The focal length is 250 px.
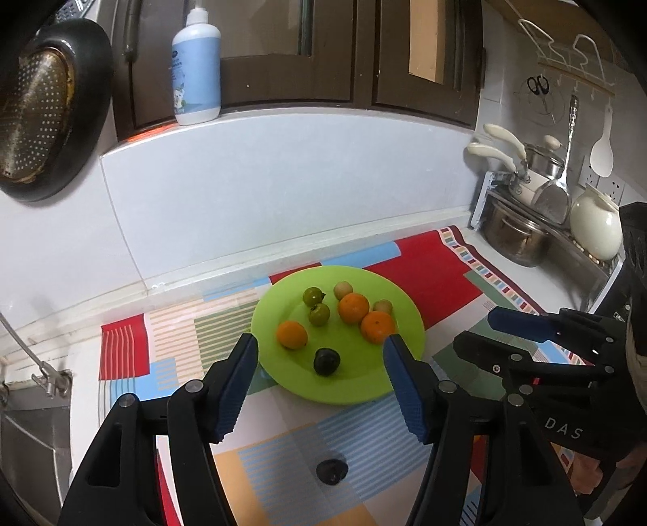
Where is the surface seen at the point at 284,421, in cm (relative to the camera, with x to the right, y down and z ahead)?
(-3.8, 15.1, 22.3)

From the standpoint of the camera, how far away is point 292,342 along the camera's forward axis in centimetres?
27.5

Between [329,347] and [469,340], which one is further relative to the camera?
[329,347]

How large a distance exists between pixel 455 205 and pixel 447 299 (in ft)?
0.938

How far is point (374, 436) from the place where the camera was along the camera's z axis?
0.689 ft

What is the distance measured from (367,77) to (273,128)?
21.3cm

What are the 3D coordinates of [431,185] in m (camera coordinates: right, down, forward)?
(0.222, -0.178, 0.443)

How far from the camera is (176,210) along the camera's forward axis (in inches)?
10.39

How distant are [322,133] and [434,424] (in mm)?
329

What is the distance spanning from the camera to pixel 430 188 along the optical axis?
44.5 centimetres

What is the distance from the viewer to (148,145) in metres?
0.200

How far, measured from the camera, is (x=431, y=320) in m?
0.332

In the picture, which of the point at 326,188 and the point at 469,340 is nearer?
the point at 469,340

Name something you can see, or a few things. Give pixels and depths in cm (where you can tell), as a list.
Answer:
- soap bottle [196, 68]
- strainer pan [37, 109]
- green plate [367, 371]: 26.6 cm

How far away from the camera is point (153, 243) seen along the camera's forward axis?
271mm

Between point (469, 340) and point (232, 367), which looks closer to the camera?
point (232, 367)

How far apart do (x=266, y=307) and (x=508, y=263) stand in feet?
1.738

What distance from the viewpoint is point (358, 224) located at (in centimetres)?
42.0
